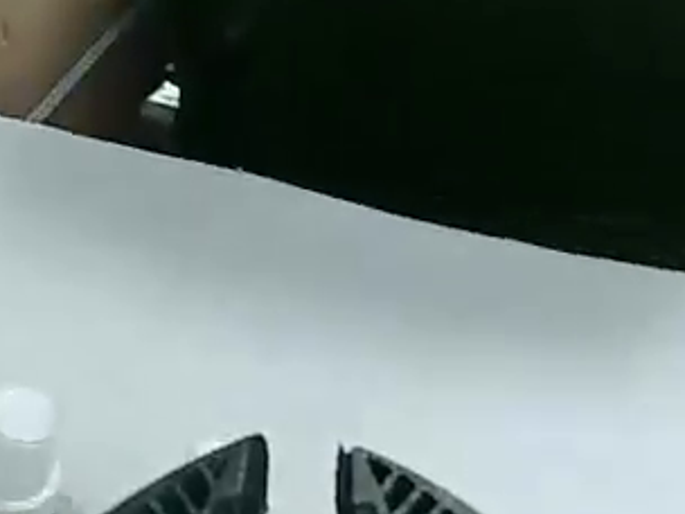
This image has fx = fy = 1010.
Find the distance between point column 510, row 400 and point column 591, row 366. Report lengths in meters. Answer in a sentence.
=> Point column 591, row 366 lies at a distance from point column 510, row 400 of about 0.045 meters.
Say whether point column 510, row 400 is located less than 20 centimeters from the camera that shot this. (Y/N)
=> N
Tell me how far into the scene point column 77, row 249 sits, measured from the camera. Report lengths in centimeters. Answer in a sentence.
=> Point column 77, row 249 has a depth from the camera of 49.7 centimeters.
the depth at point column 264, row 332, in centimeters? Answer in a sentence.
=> The camera sees point column 264, row 332 at a depth of 46.1 centimeters.
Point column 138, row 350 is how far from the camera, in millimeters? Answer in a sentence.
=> Point column 138, row 350 lies at roughly 448 millimeters from the camera.
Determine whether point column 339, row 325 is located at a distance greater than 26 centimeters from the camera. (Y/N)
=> Y
